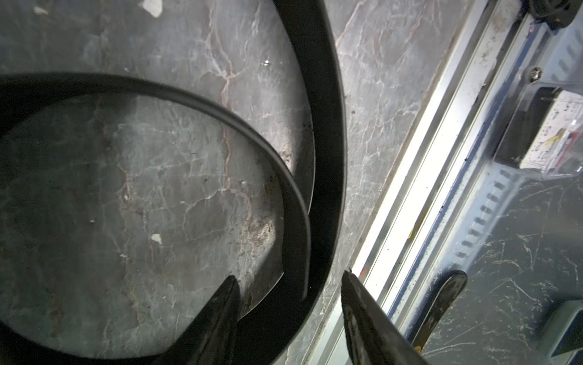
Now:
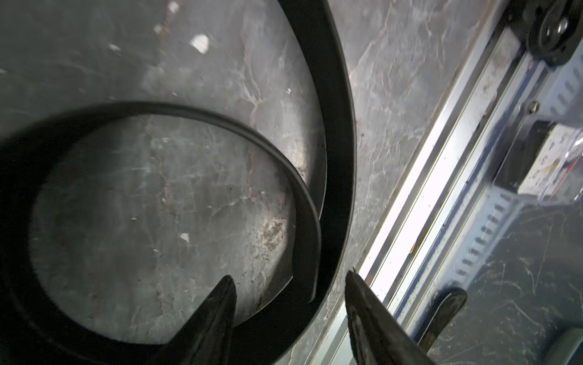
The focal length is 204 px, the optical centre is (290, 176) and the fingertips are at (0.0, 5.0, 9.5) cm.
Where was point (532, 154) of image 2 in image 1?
[535, 124]
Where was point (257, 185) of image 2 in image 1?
[236, 175]
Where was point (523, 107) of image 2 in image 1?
[524, 76]
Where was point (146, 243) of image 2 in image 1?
[110, 248]
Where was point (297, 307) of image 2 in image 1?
[290, 304]
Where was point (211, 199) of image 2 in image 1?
[183, 193]
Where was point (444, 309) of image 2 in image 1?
[444, 293]
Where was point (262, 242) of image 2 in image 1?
[247, 238]
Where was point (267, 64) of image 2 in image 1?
[237, 30]
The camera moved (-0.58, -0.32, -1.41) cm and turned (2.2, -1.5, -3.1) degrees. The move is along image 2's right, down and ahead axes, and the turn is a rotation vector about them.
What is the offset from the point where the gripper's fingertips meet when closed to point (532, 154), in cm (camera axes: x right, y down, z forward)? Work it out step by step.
In image 1: (535, 124)
Lens distortion: small
Corrected for the turn = (535, 124) rotated by (-2.2, 1.5, 3.1) degrees = (549, 144)
Parallax in x = 549 − 532 = 17 px
Pixels from centre = 549 − 290 = 259 px
Depth = (focal length × move right − pixels from centre × move ahead) ÷ parallax = (204 × (-0.58) − 259 × (-1.41)) ÷ 17 = (-118.32 − (-365.19)) ÷ 17 = 246.87 ÷ 17 = 14.5 cm
Right of the camera = (x − centre x) × depth ÷ focal length = (532 − 290) × 14.5 ÷ 204 = 17.2 cm
Down from the camera = (y − centre y) × depth ÷ focal length = (154 − 176) × 14.5 ÷ 204 = -1.6 cm
Offset = (right, down, depth) − fingertips = (17.2, -1.6, 14.5) − (0.0, 5.0, 9.5) = (17.2, -6.6, 5.0) cm
Between the fingers? no
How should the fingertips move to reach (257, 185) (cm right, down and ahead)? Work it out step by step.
In image 1: (236, 175)
Lens distortion: small
Corrected for the turn = (236, 175) rotated by (-2.2, 1.5, 3.1) degrees = (242, 180)
Parallax in x = 242 − 257 = -15 px
Pixels from centre = 242 − 290 = -48 px
Depth = (focal length × move right − pixels from centre × move ahead) ÷ parallax = (204 × (-0.58) − (-48) × (-1.41)) ÷ (-15) = (-118.32 − 67.68) ÷ (-15) = -186 ÷ (-15) = 12.4 cm
Right of the camera = (x − centre x) × depth ÷ focal length = (257 − 290) × 12.4 ÷ 204 = -2.0 cm
Down from the camera = (y − centre y) × depth ÷ focal length = (185 − 176) × 12.4 ÷ 204 = 0.5 cm
Offset = (right, down, depth) − fingertips = (-2.0, 0.5, 12.4) − (0.0, 5.0, 9.5) = (-2.0, -4.5, 2.9) cm
Between the fingers? no
